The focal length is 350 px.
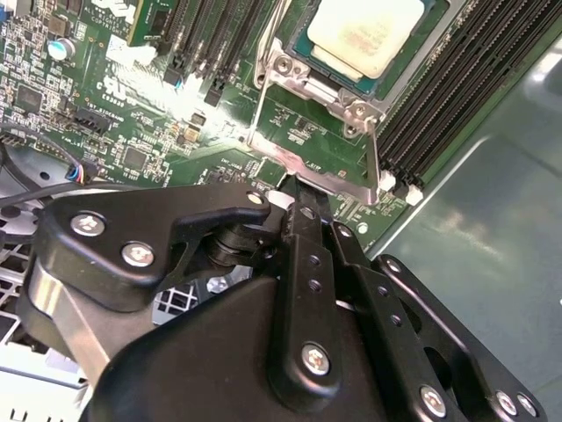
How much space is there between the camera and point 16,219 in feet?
0.749

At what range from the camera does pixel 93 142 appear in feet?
0.635

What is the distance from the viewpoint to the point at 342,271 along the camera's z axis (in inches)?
4.16

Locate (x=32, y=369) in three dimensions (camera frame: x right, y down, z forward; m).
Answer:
(-0.127, 0.082, 0.177)

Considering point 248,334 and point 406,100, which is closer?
point 248,334

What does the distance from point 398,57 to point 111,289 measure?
16.6cm

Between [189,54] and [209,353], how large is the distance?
0.147 metres

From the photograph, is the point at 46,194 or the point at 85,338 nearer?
the point at 85,338

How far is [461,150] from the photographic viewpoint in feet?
0.659

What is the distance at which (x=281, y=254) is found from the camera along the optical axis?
0.322ft

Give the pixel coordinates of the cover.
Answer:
[284, 159]

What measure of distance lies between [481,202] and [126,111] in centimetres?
19.1

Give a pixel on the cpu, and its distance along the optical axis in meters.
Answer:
(365, 31), 0.160 meters

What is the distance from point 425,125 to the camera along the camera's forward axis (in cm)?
19.1

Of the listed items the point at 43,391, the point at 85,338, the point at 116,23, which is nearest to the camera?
the point at 85,338

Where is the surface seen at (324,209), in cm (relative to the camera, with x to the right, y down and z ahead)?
(1.8, 0.0, 14.1)

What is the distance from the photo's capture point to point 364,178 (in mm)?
212

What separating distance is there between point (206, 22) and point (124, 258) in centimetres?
13.4

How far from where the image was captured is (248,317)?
73mm
